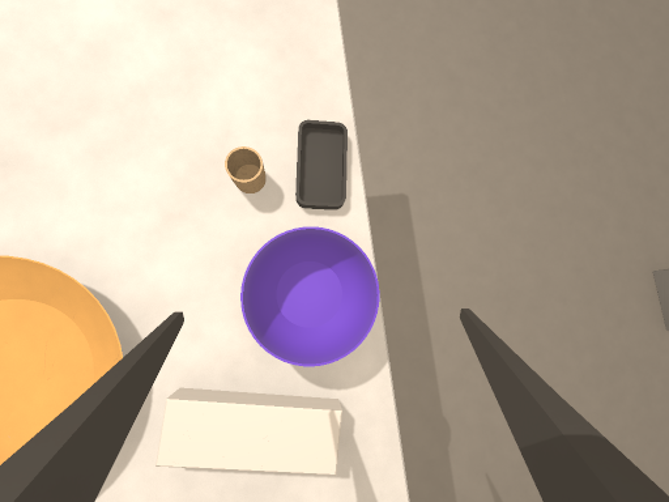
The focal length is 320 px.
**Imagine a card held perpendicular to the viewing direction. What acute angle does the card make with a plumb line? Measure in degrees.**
81

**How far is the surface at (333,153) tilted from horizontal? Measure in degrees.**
0

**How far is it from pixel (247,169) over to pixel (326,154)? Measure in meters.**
0.076

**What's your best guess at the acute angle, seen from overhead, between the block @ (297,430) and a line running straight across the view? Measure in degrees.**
6

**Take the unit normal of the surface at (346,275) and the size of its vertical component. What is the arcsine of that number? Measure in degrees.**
41

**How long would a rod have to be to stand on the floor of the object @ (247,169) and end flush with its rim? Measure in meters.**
0.033

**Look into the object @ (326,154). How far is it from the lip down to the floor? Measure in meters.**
0.010

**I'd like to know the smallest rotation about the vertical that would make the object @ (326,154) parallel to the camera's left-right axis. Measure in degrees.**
88

